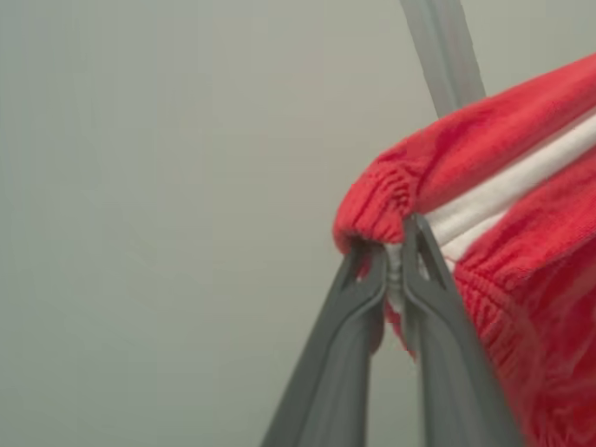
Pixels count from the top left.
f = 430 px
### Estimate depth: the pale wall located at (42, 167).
32 cm.

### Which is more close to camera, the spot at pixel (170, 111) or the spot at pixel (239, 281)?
Pretty sure it's the spot at pixel (170, 111).

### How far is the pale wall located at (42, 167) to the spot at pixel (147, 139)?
Roughly 7 cm in a straight line.

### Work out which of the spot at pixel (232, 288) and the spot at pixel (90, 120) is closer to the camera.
The spot at pixel (90, 120) is closer.

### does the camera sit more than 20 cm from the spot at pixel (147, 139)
yes

